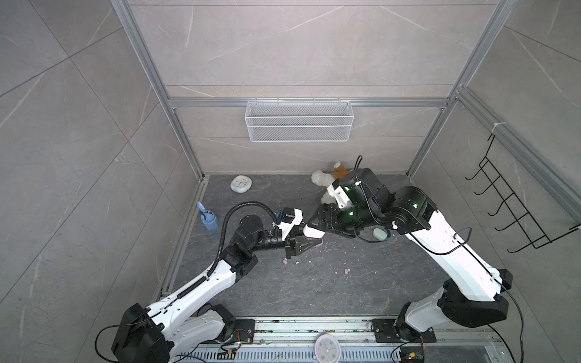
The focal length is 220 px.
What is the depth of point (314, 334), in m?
0.755
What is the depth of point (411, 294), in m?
0.832
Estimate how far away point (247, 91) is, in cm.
91.5
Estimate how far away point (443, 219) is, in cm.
41.2
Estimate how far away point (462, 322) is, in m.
0.454
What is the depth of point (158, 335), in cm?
39.1
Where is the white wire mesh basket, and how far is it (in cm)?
(264, 125), 95.6 cm
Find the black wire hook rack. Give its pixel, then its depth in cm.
(538, 239), 59.0 cm
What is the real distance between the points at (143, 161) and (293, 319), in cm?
78.9
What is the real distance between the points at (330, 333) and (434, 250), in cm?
53.3
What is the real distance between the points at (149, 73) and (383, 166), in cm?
116.1
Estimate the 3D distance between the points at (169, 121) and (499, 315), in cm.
120.6
